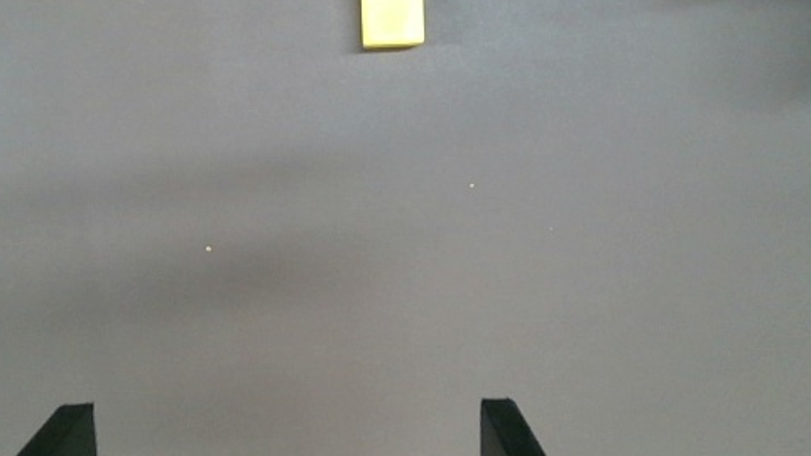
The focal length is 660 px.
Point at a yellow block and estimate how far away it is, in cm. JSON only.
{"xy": [392, 12], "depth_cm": 51.4}
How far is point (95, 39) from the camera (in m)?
0.570
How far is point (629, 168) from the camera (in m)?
0.566
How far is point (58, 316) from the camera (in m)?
0.606
